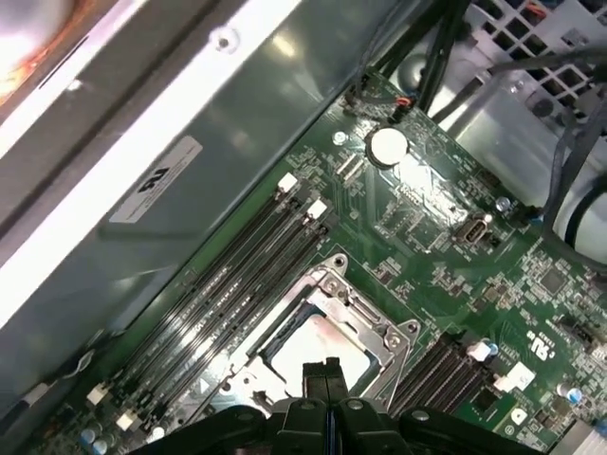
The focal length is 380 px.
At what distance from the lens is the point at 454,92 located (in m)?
0.232

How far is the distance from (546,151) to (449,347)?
0.446ft

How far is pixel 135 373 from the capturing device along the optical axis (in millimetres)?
205

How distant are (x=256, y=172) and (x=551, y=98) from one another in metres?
0.182

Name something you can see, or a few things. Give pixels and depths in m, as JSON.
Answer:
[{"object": "cpu", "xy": [304, 346], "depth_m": 0.203}]

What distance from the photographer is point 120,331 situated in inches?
8.16

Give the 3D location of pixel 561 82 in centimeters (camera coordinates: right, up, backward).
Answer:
(14.7, 8.4, -21.0)

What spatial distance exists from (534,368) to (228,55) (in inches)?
9.31

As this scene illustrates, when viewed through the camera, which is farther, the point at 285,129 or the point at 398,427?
the point at 285,129

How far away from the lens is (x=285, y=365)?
0.203 metres

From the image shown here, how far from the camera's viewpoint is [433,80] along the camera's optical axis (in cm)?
22.2

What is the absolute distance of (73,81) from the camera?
0.198ft

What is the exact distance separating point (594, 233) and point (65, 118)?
27.7 cm

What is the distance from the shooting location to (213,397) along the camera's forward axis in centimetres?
20.9

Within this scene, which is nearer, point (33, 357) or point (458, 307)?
point (33, 357)

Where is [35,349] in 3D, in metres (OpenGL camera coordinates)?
(-0.090, -0.040, -0.126)

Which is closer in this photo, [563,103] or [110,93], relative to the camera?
[110,93]

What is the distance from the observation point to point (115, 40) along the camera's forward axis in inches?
2.38
